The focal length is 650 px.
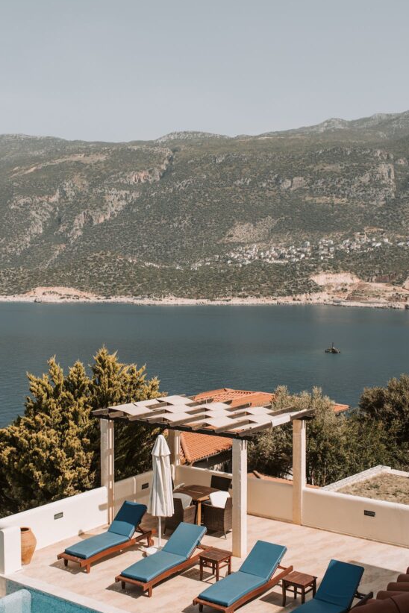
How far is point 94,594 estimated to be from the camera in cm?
800

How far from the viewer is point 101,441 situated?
10.5 meters

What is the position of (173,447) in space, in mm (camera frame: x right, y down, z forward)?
(-577, 2645, 11977)

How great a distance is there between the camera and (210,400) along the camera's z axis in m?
11.5

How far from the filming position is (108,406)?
1243cm

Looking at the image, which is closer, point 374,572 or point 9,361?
point 374,572

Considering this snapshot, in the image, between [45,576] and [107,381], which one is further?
[107,381]

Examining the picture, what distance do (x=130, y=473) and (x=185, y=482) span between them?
1042 mm

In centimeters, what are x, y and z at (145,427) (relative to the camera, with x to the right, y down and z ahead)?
(-112, 233, 1229)

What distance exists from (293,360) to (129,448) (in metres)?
64.6

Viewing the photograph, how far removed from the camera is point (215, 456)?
84.5 ft

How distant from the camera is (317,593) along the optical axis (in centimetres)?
744

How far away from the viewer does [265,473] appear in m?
20.5

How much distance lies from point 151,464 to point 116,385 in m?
1.67

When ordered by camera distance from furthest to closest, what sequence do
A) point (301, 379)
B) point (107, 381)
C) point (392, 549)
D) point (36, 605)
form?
point (301, 379), point (107, 381), point (392, 549), point (36, 605)

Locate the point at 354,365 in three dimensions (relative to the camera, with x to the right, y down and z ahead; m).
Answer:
(16.83, 6.65, 73.10)

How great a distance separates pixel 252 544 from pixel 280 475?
36.2 ft

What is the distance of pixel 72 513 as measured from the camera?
10018 mm

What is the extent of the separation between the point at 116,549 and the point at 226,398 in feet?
62.8

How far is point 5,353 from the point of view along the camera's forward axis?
249 ft

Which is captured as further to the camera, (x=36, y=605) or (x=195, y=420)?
(x=195, y=420)

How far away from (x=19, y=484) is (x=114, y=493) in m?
2.25

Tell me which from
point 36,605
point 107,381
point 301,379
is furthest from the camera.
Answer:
point 301,379
